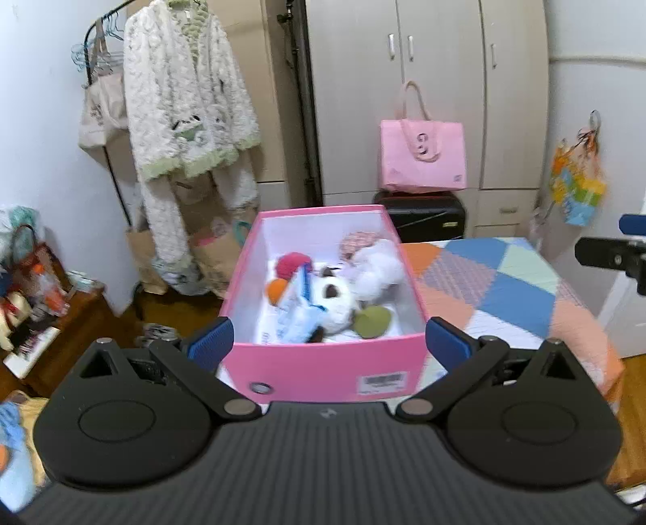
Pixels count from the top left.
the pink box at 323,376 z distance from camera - 28 cm.
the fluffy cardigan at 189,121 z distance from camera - 82 cm.
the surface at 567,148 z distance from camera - 81 cm.
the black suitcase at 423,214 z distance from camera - 103 cm.
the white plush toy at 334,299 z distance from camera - 37 cm.
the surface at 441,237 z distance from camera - 106 cm.
